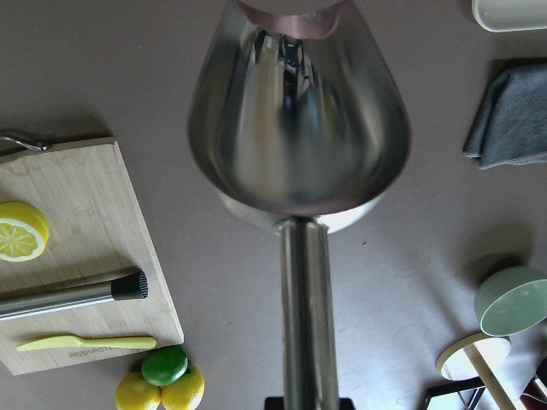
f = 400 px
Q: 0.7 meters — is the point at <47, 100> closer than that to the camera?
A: yes
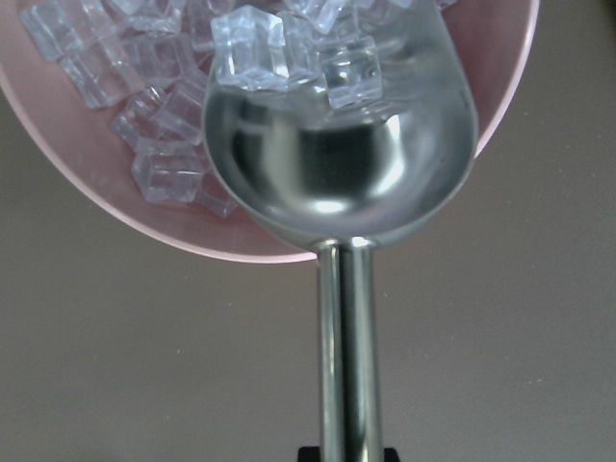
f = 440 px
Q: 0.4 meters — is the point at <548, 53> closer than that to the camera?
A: yes
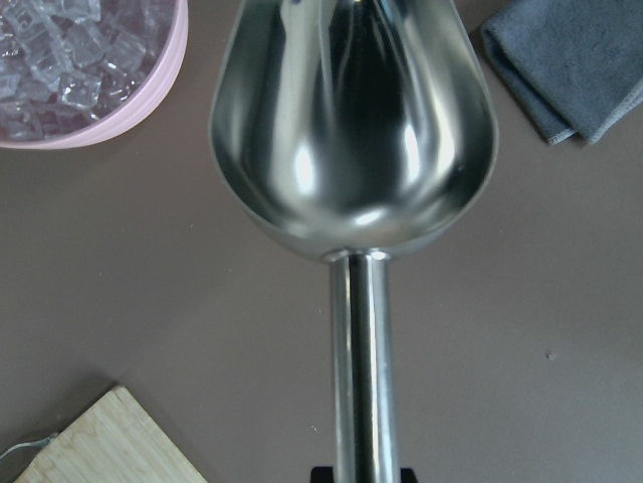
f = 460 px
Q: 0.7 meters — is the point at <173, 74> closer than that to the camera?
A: yes
